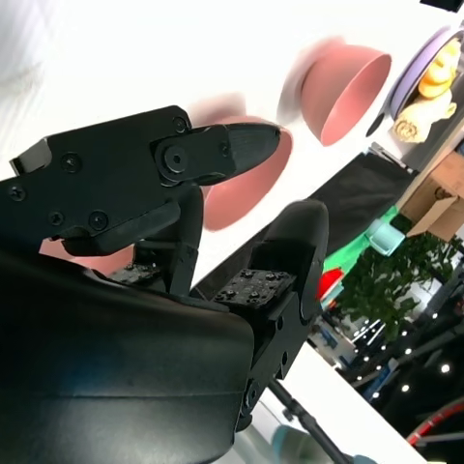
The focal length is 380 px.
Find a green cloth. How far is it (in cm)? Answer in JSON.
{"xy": [343, 258], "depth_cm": 101.1}
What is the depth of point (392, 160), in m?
1.141
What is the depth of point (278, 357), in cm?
11.3
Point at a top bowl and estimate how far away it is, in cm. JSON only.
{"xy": [345, 81], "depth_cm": 37.0}
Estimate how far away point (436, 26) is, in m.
0.697
